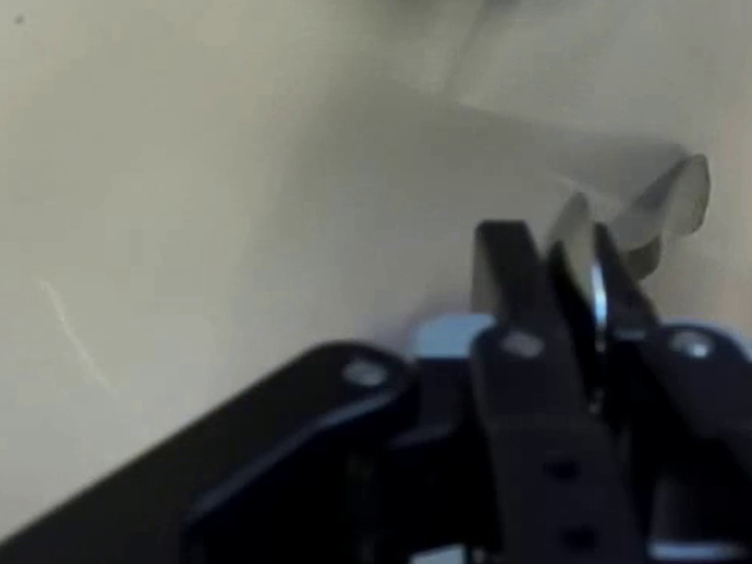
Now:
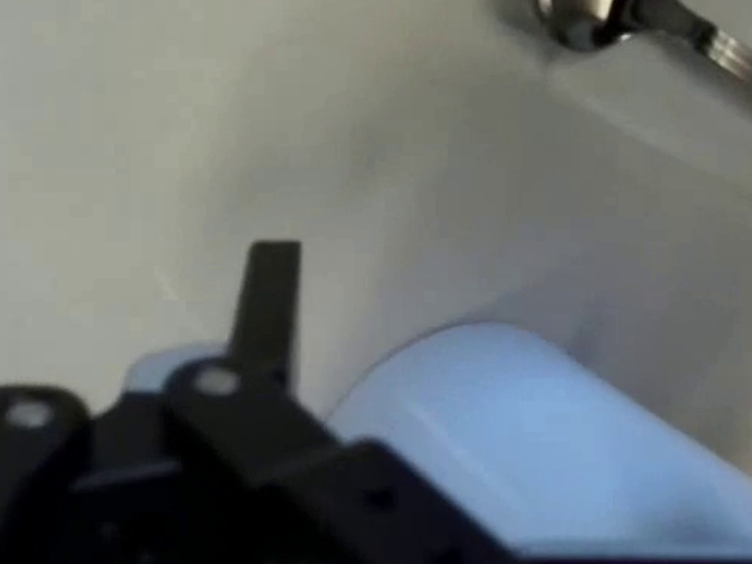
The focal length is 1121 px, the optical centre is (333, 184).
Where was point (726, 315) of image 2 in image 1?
hidden
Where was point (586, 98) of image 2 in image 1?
[431, 153]
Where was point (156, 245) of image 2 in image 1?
[22, 310]
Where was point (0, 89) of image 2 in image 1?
out of view
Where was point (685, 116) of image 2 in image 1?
[530, 165]
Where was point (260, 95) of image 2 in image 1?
[113, 168]
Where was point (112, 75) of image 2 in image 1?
out of view
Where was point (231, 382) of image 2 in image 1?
on the gripper
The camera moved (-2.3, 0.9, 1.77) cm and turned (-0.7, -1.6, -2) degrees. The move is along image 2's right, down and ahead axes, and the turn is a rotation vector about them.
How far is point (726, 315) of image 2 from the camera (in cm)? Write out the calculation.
Same point in image 1: hidden, so can't triangulate
Depth ≈ 27.9 cm
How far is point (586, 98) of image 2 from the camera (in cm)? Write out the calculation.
Same point in image 1: (431, 153)
Lens distortion: small
Corrected for the turn = (431, 153) rotated by (0.7, 1.6, 2) degrees = (464, 143)
Parallax in x = 464 - 586 = -122 px
Pixels from centre = 464 - 333 = 131 px
Depth = (focal length * move right - pixels from centre * move ahead) / parallax = (1121 * (-2.3) - 131 * 1.77) / (-122) = (-2578.3 - 231.87) / (-122) = -2810.17 / (-122) = 23.0 cm
